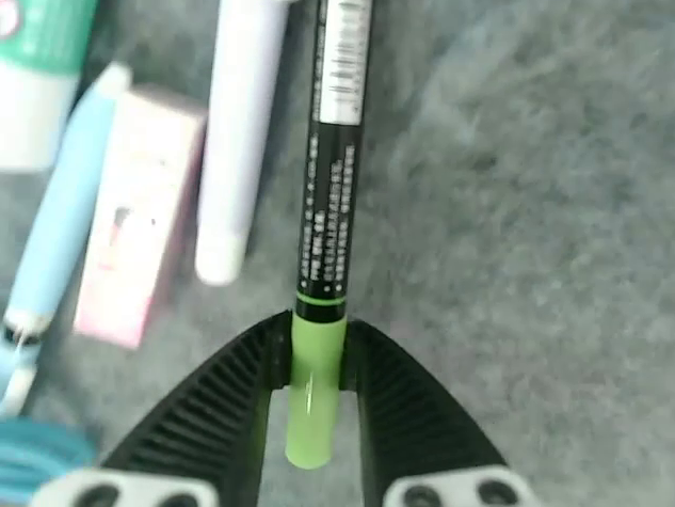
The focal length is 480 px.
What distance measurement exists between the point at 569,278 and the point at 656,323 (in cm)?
3.0

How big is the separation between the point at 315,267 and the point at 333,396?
0.038m

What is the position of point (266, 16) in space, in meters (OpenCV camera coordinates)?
(-0.014, -0.046, 0.094)

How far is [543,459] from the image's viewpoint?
15.7 cm

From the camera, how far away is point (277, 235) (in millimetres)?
124

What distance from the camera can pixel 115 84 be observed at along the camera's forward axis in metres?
0.104

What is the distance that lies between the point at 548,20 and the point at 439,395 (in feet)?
0.261

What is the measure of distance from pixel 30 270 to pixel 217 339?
0.165 feet

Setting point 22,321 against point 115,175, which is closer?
point 115,175

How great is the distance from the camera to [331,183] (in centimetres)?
10.3

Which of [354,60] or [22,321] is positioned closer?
[354,60]

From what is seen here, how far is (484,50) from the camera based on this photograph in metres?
0.101

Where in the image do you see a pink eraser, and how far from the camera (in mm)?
(131, 209), 108 mm

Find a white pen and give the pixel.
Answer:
[246, 126]

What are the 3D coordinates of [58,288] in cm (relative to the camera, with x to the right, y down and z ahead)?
(-7.2, 0.9, 12.7)

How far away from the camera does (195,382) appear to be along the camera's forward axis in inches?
3.99

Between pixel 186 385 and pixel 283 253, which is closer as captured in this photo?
pixel 186 385

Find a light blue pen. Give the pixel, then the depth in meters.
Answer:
(63, 209), 0.114 meters

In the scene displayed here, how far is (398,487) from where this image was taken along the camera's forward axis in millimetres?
77

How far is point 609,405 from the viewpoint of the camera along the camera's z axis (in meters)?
0.144

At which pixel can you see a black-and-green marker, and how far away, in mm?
[330, 178], 103 mm
